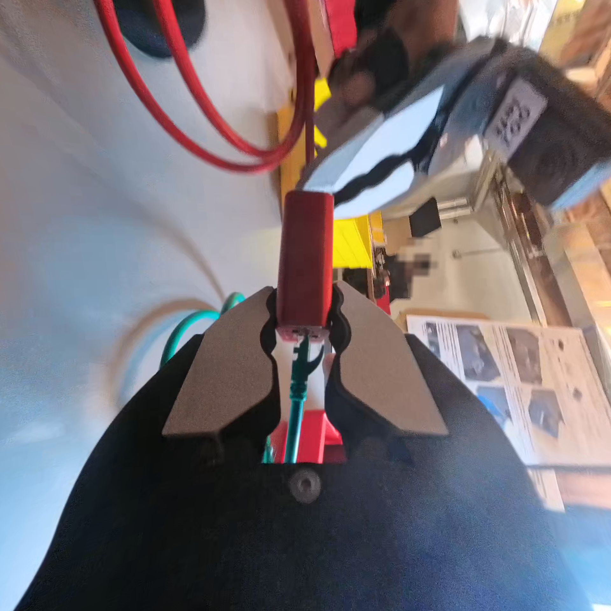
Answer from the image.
Please tell me the depth of the white sticker at pixel <516, 119> as seen from the camera.
That's 162mm.

How far do you reckon the surface at <182, 249> is from the white sticker at pixel <516, 119>?
That's roughly 236mm.

Give me the range from the camera to the surface at <248, 26>.
It's about 321mm away.

Where along the depth axis is the surface at <182, 249>, counting from the camera?
Approximately 185mm.

What is the true 3D distance from the surface at <29, 279> to the surface at <247, 488>?
Looks like 124mm.

How far is the surface at <239, 141> from me, looking through this camera?
It's roughly 134mm from the lens.

